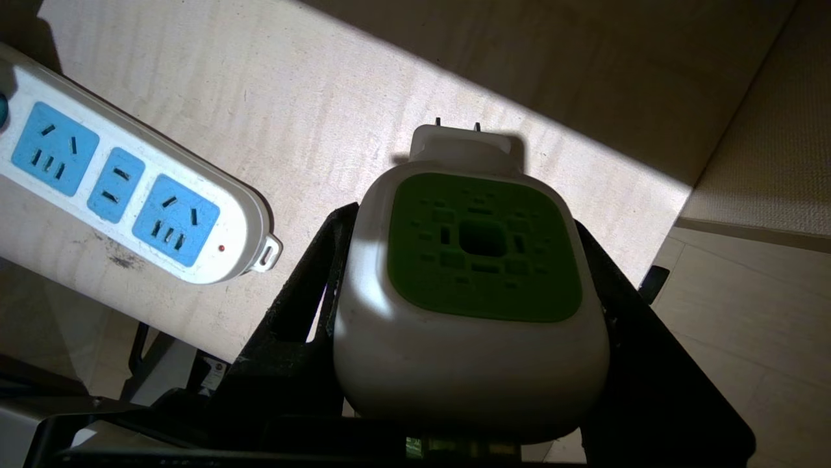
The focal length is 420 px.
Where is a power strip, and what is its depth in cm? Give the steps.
Position in the image: (91, 160)
Opposite edges: (94, 228), (151, 129)
Span in the image = √((151 - 94)² + (228 - 129)²) = 114 px
Physical span ≈ 5.9 cm
Distance = focal length · physical span / span in the image = 420 · 5.9 / 114 = 21.7 cm
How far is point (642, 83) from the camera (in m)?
0.209
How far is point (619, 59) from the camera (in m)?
0.209
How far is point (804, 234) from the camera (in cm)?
14.3
